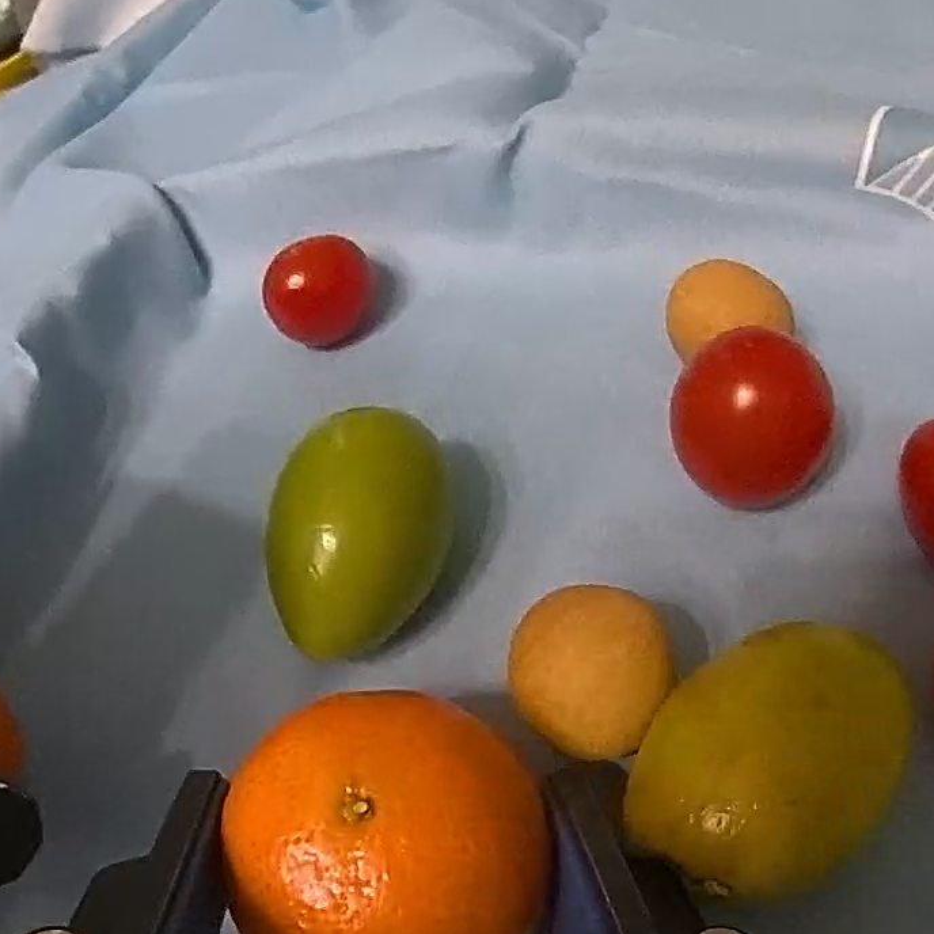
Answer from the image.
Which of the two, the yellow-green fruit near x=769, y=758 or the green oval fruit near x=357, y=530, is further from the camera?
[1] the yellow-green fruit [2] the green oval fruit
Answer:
2
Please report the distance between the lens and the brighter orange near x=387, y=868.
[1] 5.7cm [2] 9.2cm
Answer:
2
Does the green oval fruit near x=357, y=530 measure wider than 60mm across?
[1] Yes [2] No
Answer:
2
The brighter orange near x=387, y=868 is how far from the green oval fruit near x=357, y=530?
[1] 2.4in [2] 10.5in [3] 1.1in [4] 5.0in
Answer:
1
